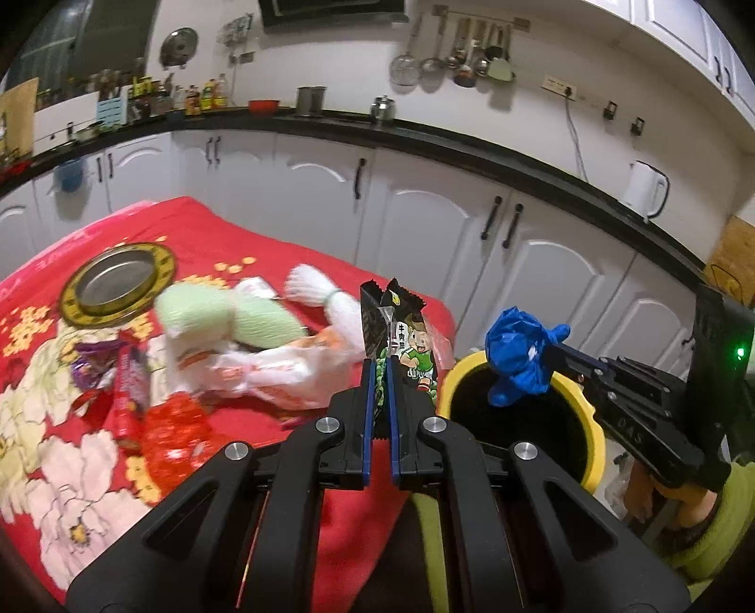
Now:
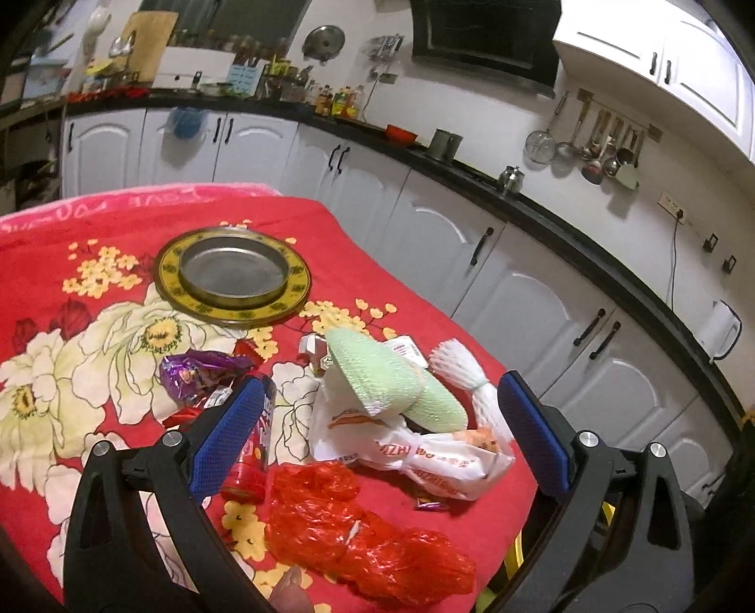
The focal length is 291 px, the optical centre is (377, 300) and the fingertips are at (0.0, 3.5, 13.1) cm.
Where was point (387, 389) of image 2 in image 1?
[182, 313]
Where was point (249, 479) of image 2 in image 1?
[128, 428]
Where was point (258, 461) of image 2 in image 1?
[133, 413]
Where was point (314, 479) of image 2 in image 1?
[164, 412]
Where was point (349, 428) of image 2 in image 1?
[195, 366]
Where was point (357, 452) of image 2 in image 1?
[204, 384]
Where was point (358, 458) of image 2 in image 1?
[207, 390]
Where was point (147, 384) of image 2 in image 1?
[67, 391]
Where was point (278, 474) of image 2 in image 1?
[147, 418]
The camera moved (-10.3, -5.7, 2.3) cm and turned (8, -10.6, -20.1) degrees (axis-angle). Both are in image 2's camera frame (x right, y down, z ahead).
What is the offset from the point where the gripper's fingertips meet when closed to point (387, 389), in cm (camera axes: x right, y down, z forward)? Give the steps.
In image 1: (182, 313)
Lens distortion: too large to triangulate
Depth by eye ≈ 16.2 cm
Right of the camera ≈ 0.6 cm
Down from the camera ≈ 5.2 cm
Offset = (right, down, depth) − fingertips = (0.6, 5.2, 16.2) − (0.0, 3.5, 13.1) = (0.6, 1.7, 3.1) cm
Would the fingertips close on that exact spot? no
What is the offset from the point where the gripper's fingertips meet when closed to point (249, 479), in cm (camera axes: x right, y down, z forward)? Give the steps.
In image 1: (128, 428)
Lens distortion: too large to triangulate
Depth by eye ≈ 13.7 cm
Right of the camera ≈ -7.6 cm
Down from the camera ≈ 10.7 cm
Offset = (right, down, depth) − fingertips = (-7.6, 10.7, 13.7) − (0.0, 3.5, 13.1) = (-7.6, 7.2, 0.6) cm
Would the fingertips close on that exact spot? no
